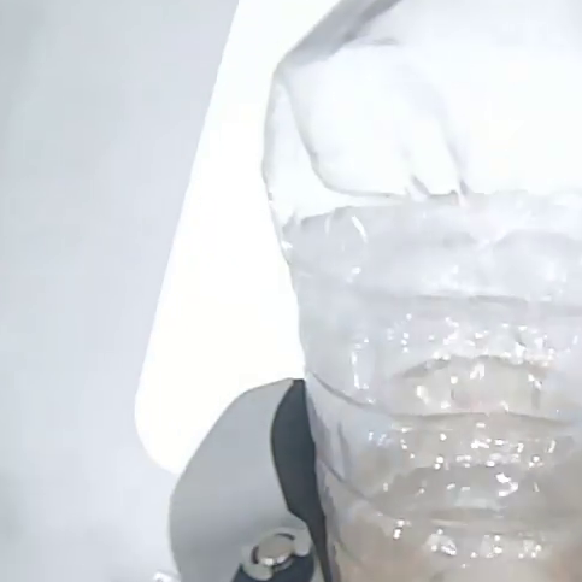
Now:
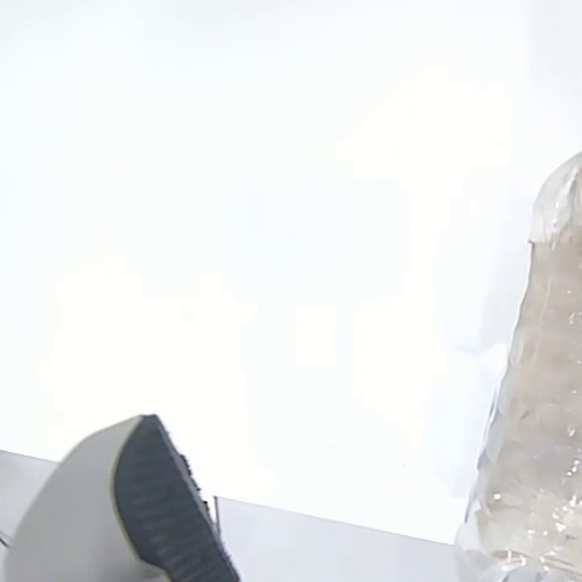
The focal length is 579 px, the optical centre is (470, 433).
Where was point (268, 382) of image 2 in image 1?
hidden
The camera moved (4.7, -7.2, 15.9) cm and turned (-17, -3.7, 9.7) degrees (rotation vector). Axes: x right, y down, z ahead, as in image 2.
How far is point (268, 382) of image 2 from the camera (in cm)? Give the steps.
Match in image 1: hidden, so can't triangulate
Depth ≈ 24.0 cm
